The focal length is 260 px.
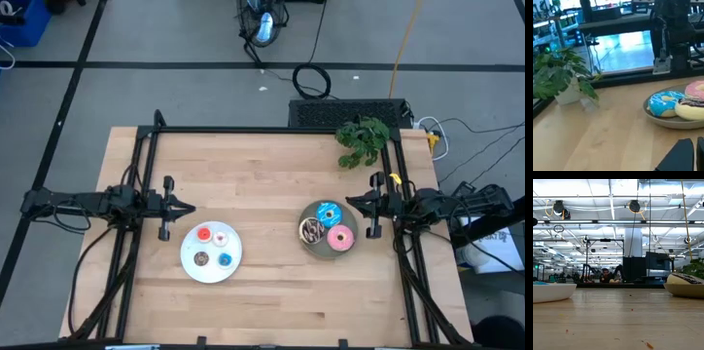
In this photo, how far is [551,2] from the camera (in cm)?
445.8

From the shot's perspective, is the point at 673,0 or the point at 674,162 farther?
the point at 673,0

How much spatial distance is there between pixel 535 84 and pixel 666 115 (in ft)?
1.081

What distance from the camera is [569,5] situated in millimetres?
4585

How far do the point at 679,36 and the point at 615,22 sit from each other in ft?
1.699

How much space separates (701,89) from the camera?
0.507 metres

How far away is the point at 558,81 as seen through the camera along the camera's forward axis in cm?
64.4

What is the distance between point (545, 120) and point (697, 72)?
1.317 ft

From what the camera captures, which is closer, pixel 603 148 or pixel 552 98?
pixel 603 148

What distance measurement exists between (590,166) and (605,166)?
0.081ft

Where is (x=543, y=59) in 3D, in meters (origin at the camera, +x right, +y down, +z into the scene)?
(-0.176, -0.062, 0.672)

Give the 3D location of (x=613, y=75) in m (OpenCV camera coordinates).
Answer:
(-0.012, -0.029, 0.784)

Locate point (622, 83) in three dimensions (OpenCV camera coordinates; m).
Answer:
(0.015, -0.005, 0.744)

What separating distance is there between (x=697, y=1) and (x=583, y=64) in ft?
1.074

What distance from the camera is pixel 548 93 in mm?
643

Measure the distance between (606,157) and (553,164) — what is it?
89 mm

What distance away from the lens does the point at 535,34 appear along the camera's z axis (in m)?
4.177

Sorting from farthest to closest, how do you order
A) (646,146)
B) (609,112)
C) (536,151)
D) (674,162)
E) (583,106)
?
1. (583,106)
2. (609,112)
3. (536,151)
4. (646,146)
5. (674,162)

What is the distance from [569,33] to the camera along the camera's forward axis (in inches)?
178.45

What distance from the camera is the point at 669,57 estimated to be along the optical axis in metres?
0.809

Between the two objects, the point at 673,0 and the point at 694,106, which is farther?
the point at 673,0

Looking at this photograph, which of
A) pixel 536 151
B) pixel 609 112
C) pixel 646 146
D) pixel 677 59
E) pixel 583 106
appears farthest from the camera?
pixel 677 59

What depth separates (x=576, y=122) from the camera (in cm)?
57.4
